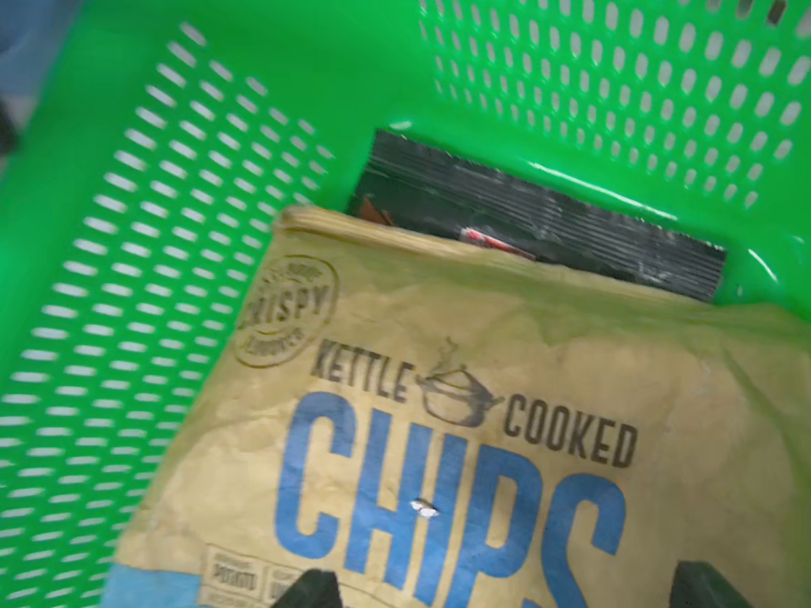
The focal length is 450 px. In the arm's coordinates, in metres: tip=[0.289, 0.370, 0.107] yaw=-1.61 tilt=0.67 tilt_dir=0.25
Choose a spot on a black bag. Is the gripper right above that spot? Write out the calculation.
Black bag: pixel (553, 222)
Where the gripper would land: (527, 523)
Gap right in the image ≈ 0.009 m
Gap up in the image ≈ 0.106 m
Image right, in the arm's axes = (cos(yaw), sin(yaw)) = (cos(-1.61), sin(-1.61)) = (-0.039, -0.999)
Image up, in the arm's axes = (-sin(yaw), cos(yaw)) = (0.999, -0.039)
Move = gap right × image right + gap up × image up = 0.009 × (-0.039, -0.999) + 0.106 × (0.999, -0.039) = (0.106, -0.013) m
New position = tip + move = (0.289, 0.370) + (0.106, -0.013) = (0.395, 0.357) m
Distance to move = √(0.106² + (-0.013)²) = 0.107 m
Lined up (within 0.02 m)? 0.107 ≥ 0.02, so no
